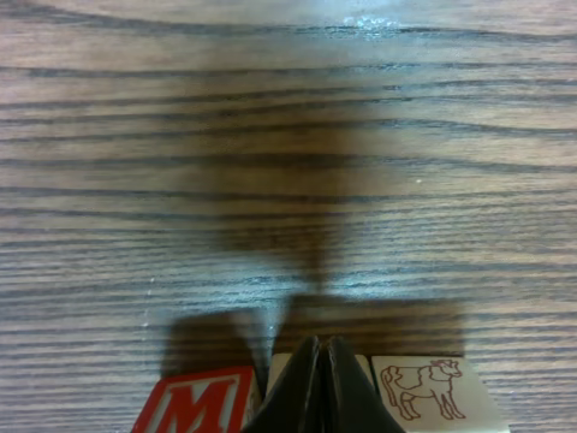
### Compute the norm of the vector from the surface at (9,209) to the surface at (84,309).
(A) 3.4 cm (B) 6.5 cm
(A) 3.4 cm

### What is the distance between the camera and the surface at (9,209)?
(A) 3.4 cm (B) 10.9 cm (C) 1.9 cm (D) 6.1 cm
(B) 10.9 cm

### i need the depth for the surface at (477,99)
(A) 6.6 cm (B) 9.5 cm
(B) 9.5 cm

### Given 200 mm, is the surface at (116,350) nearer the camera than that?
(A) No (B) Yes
(B) Yes

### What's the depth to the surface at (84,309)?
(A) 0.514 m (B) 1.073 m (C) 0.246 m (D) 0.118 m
(D) 0.118 m

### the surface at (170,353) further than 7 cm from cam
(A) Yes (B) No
(A) Yes

